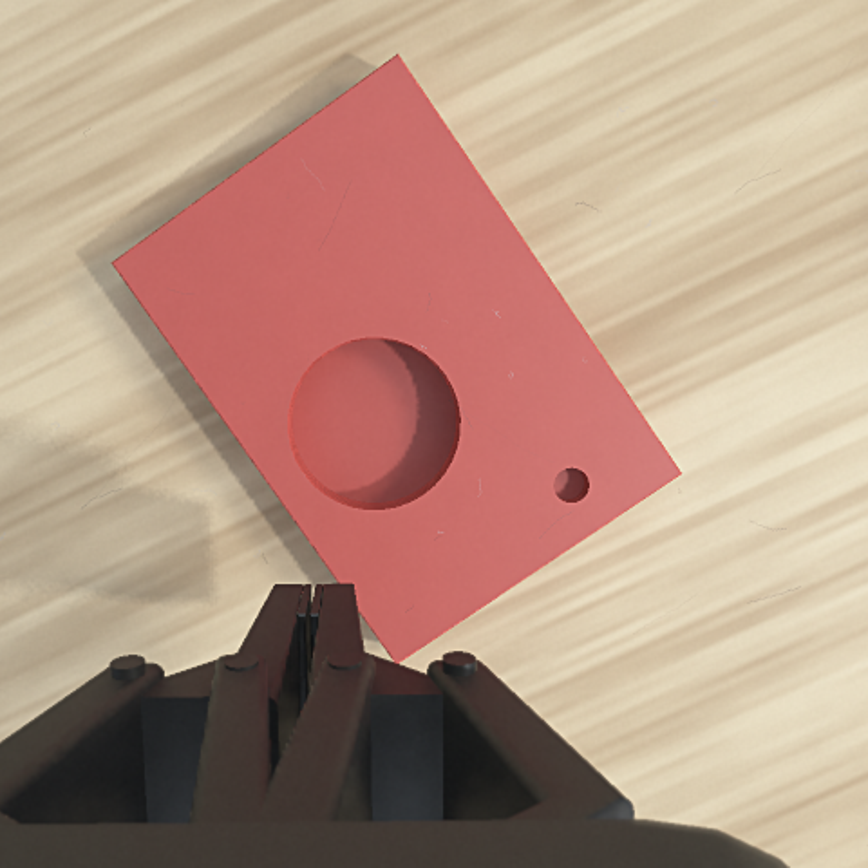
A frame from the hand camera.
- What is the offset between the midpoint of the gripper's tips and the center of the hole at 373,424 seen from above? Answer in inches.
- 1.6 in.
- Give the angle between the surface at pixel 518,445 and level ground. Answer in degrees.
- 0°.
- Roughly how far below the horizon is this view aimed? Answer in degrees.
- 84°.
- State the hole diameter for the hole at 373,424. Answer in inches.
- 1.5 in.
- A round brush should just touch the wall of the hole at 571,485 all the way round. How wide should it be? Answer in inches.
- 0.3 in.
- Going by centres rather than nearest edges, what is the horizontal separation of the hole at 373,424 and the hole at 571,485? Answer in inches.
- 1.7 in.
